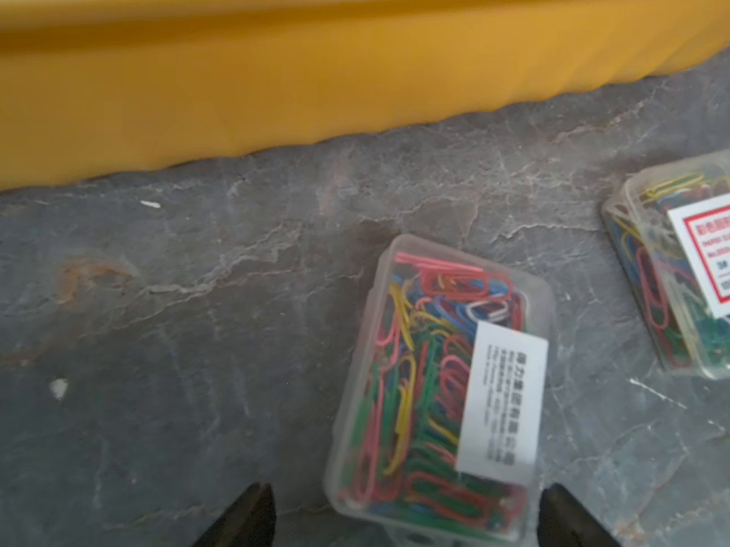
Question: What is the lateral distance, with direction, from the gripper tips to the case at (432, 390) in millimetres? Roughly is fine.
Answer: 6 right

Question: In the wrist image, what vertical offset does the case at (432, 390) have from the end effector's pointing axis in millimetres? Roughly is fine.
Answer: 21 up

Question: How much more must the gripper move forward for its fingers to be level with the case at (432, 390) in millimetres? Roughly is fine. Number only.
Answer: 12

